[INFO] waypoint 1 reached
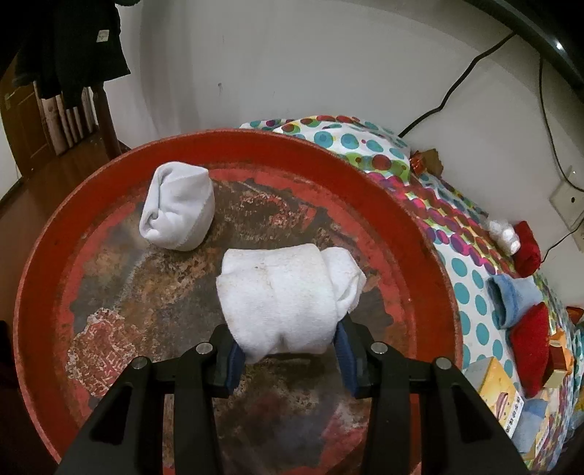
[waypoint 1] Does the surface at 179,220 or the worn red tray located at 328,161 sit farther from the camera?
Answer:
worn red tray located at 328,161
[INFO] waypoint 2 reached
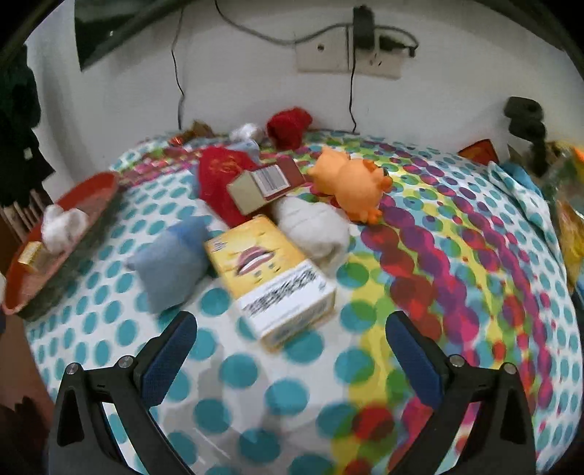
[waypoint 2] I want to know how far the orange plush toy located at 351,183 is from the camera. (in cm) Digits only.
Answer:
17.9
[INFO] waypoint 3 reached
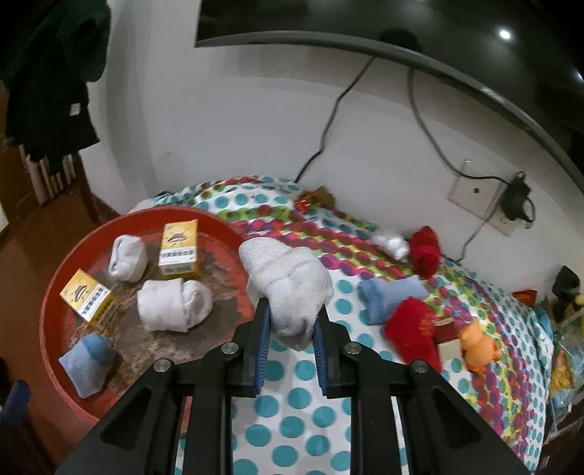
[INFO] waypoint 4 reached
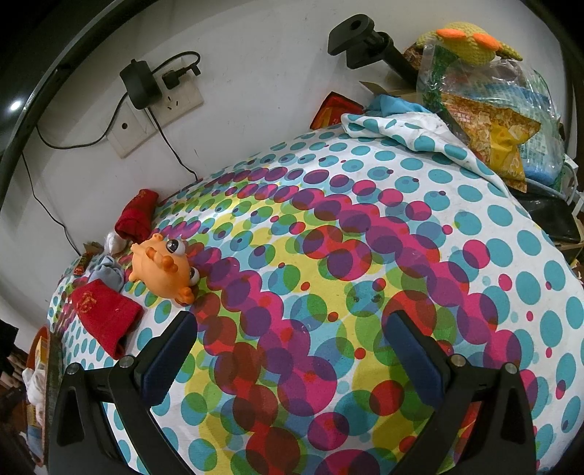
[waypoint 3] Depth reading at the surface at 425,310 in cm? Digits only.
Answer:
22.7
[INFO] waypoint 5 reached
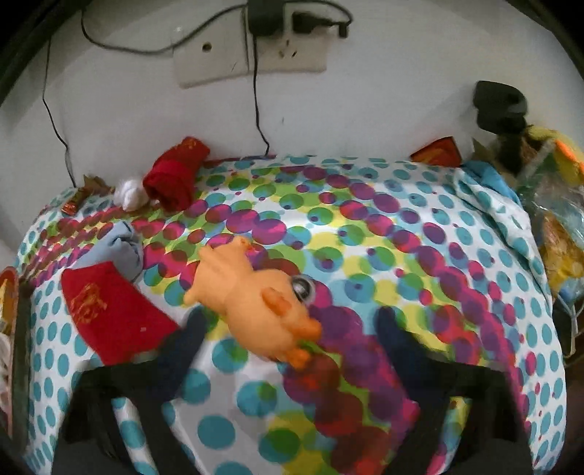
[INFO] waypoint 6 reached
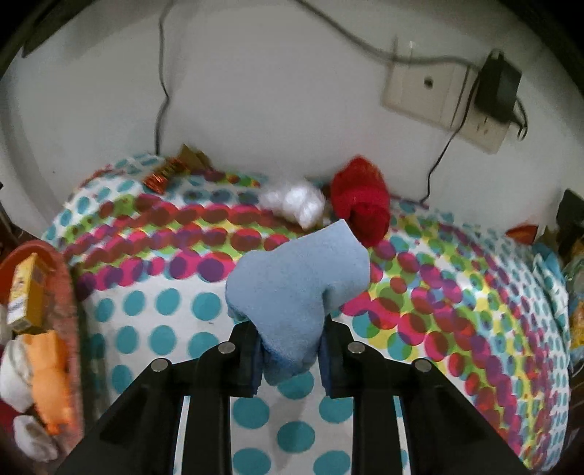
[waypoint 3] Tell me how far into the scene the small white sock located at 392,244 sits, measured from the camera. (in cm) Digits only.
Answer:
34.6
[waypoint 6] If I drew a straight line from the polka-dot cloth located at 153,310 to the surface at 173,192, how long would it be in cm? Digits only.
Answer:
15.4
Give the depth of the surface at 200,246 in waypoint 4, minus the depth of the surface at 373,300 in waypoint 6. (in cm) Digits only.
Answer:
4.6
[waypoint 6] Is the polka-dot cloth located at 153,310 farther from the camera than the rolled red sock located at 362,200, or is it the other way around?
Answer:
rolled red sock
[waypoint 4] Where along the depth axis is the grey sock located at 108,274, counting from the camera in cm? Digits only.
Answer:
21.4
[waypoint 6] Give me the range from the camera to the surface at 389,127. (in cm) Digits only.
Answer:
20.7
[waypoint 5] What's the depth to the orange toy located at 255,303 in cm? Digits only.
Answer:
10.2
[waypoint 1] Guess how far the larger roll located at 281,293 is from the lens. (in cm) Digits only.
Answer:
9.4
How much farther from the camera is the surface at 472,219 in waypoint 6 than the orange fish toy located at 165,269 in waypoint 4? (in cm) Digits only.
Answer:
11.7
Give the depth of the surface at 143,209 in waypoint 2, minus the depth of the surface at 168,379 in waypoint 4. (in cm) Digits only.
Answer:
18.7
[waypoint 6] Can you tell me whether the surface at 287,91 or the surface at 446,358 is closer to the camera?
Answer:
surface at 446,358
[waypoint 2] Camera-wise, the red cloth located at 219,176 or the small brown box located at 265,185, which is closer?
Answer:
small brown box
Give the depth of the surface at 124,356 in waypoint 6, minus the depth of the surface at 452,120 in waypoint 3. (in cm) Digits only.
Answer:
-12.6
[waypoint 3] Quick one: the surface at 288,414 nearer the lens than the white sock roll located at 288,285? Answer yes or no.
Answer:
No.
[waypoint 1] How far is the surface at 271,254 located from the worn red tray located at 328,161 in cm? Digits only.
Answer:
13.4
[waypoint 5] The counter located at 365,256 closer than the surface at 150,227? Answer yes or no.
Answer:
Yes.
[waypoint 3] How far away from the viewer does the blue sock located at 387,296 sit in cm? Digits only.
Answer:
26.3
